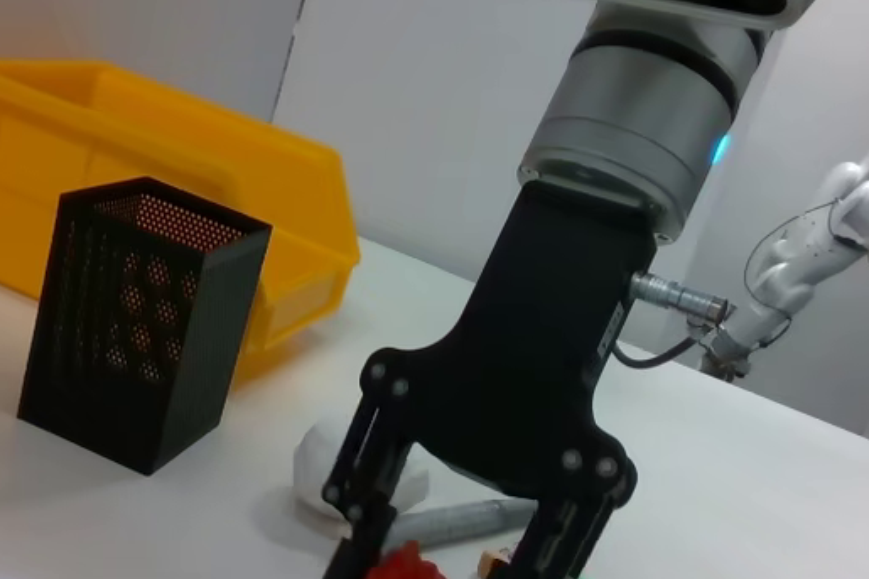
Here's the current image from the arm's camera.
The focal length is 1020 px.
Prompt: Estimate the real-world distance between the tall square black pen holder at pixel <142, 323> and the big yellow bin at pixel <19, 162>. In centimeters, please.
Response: 19 cm

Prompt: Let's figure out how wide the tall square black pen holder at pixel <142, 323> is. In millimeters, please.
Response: 98 mm

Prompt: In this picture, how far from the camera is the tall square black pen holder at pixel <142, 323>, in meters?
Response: 0.45 m

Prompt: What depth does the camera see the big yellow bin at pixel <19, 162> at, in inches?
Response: 23 in

